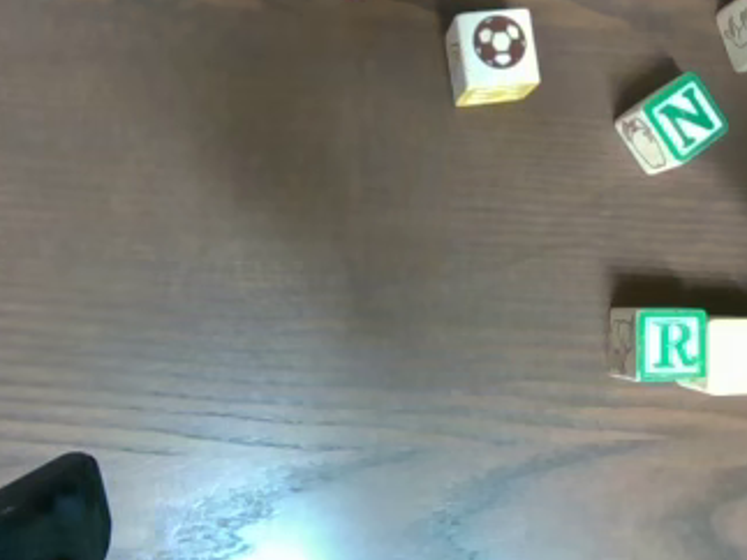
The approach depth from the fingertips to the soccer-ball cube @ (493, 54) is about 9in.
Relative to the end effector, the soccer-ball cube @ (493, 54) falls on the right.
